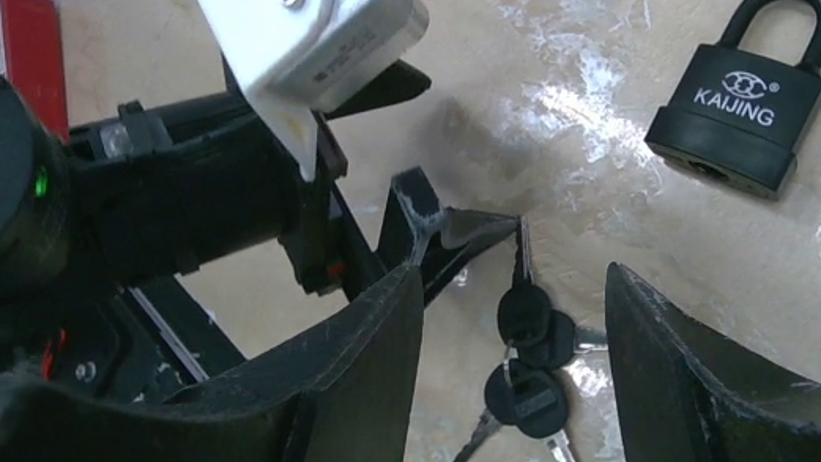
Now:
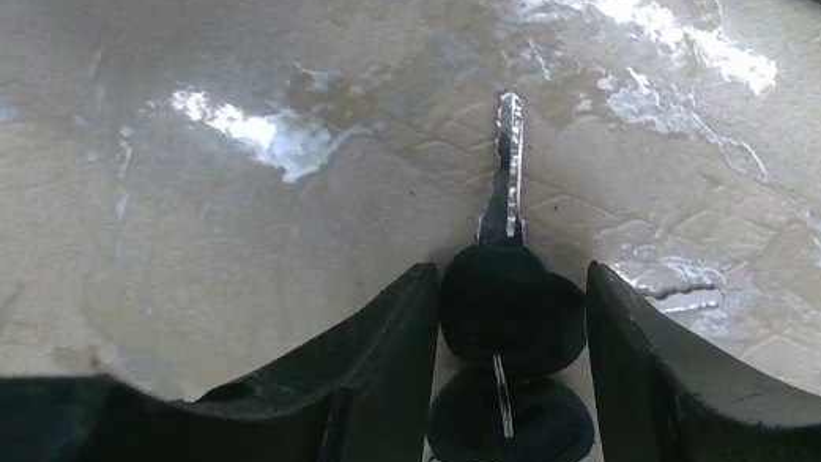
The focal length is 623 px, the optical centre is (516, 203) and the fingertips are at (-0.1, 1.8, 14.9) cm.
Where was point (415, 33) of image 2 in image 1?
[523, 186]
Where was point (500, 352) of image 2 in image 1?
[515, 344]
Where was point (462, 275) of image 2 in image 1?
[504, 300]
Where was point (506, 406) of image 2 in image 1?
[512, 377]
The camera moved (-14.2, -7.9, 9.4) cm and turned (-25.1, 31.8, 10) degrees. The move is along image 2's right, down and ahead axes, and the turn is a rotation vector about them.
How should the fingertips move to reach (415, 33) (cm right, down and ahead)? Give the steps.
Match in image 1: (523, 186)
Lens distortion: small
Corrected for the turn = (523, 186) rotated by (25.1, -31.8, -10) degrees = (73, -112)
Parallax in x = 73 − 415 = -342 px
Pixels from centre = 73 − 516 = -443 px
Depth = (focal length × move right − pixels from centre × move ahead) ÷ parallax = (623 × (-14.2) − (-443) × 9.4) ÷ (-342) = (-8846.6 − (-4164.2)) ÷ (-342) = -4682.4 ÷ (-342) = 13.7 cm
Right of the camera = (x − centre x) × depth ÷ focal length = (415 − 516) × 13.7 ÷ 623 = -2.2 cm
Down from the camera = (y − centre y) × depth ÷ focal length = (33 − 203) × 13.7 ÷ 623 = -3.7 cm
Offset = (right, down, depth) − fingertips = (-2.2, -3.7, 13.7) − (-0.1, 1.8, 14.9) = (-2.1, -5.5, -1.2) cm
Would the fingertips close on that exact spot? no
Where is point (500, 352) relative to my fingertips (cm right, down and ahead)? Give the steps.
Match in image 1: (515, 344)
Lens distortion: small
Corrected for the turn = (515, 344) rotated by (25.1, -31.8, -10) degrees = (129, 94)
Parallax in x = 129 − 500 = -371 px
Pixels from centre = 129 − 516 = -387 px
Depth = (focal length × move right − pixels from centre × move ahead) ÷ parallax = (623 × (-14.2) − (-387) × 9.4) ÷ (-371) = (-8846.6 − (-3637.8)) ÷ (-371) = -5208.8 ÷ (-371) = 14.0 cm
Right of the camera = (x − centre x) × depth ÷ focal length = (500 − 516) × 14.0 ÷ 623 = -0.4 cm
Down from the camera = (y − centre y) × depth ÷ focal length = (352 − 203) × 14.0 ÷ 623 = 3.3 cm
Offset = (right, down, depth) − fingertips = (-0.4, 3.3, 14.0) − (-0.1, 1.8, 14.9) = (-0.3, 1.5, -0.9) cm
Would the fingertips close on that exact spot? yes
